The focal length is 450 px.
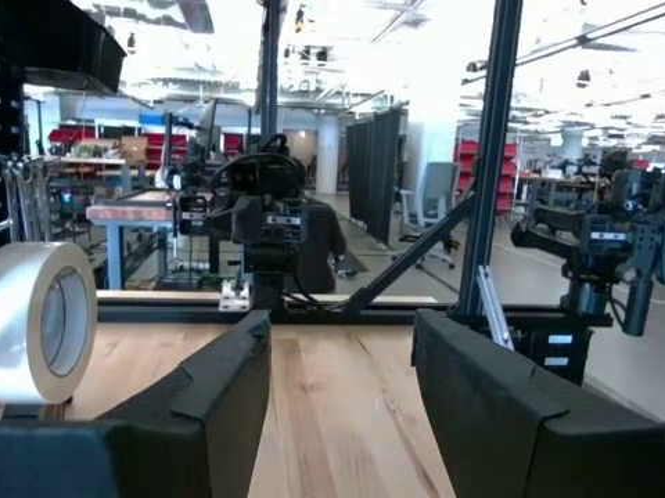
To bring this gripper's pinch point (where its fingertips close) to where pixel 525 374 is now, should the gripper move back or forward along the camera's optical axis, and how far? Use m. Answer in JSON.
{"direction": "back", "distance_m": 0.036}

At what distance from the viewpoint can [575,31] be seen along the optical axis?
15.540ft

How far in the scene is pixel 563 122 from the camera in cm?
514.1

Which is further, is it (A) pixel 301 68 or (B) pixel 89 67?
(A) pixel 301 68

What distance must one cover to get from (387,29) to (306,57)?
0.939 meters

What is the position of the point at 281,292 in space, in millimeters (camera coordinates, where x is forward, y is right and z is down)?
(754, -87, 74)

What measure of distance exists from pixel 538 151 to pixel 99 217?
4.845 m

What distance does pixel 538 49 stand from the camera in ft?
15.910

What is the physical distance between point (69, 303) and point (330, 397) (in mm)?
305

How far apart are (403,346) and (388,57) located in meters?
5.057

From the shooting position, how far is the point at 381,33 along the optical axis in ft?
16.546

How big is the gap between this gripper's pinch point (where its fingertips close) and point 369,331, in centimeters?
65.6

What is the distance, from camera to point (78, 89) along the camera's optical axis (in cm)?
39.5

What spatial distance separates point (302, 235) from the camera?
0.596 metres

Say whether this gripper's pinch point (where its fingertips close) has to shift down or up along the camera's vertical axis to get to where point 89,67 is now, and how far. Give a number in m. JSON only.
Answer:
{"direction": "up", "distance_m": 0.168}

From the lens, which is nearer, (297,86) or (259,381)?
(259,381)

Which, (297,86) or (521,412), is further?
(297,86)

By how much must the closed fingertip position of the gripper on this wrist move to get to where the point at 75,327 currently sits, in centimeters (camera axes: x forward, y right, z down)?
(24.2, -21.3, 4.4)

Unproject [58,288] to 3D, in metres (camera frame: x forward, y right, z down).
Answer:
(0.342, -0.217, 0.031)

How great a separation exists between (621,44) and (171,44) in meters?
4.751

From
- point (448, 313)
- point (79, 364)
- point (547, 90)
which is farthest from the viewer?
point (547, 90)

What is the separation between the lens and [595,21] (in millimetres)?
4657

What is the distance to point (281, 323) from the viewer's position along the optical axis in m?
0.756

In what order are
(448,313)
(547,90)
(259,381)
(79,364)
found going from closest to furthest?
(259,381)
(79,364)
(448,313)
(547,90)

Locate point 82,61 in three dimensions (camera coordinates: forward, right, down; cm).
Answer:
(34.5, -19.9, -14.9)

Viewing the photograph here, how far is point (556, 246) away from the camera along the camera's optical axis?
876 mm

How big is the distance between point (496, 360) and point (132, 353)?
0.615m
